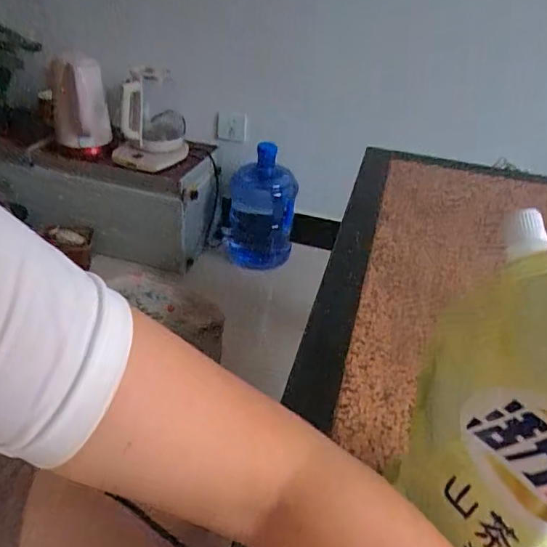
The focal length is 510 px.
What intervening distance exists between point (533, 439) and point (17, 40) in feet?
5.816

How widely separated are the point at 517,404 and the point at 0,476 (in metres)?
0.388

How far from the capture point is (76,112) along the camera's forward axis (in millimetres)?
1472

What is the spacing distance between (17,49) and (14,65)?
0.046 m

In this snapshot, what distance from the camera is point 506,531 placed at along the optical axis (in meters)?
0.271

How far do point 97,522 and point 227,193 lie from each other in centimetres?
137.9

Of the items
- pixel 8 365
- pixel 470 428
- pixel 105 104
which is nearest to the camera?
pixel 8 365

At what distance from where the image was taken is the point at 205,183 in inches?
65.38

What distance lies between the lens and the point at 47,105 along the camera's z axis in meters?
1.527

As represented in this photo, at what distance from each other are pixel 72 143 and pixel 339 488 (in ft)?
4.790

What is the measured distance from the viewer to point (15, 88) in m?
1.584

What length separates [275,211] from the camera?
5.309 ft

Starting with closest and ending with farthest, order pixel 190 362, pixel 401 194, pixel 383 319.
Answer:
pixel 190 362 → pixel 383 319 → pixel 401 194

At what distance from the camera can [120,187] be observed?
1498 millimetres

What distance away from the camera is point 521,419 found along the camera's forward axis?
279 millimetres

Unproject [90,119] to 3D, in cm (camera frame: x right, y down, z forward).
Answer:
(-52.2, -43.9, 144.2)

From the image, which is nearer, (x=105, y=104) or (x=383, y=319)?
(x=383, y=319)

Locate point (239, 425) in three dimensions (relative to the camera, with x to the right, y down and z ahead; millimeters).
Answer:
(-18, 80, 264)

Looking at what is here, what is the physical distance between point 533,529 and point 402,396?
0.777 ft

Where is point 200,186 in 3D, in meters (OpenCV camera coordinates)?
(-0.240, -0.288, 1.675)

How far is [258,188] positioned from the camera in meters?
1.628

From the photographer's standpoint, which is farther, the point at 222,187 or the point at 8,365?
the point at 222,187
